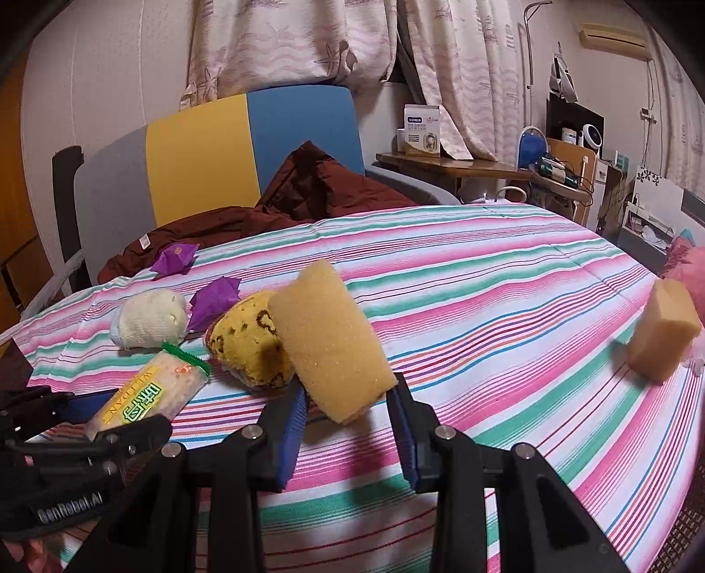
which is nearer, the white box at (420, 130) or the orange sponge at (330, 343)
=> the orange sponge
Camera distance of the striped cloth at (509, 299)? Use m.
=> 0.230 m
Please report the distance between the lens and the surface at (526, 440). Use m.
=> 0.113 m
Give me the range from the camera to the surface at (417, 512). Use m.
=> 0.091 m
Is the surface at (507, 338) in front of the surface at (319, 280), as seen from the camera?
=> nope
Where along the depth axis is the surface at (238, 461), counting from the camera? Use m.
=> 0.060 m
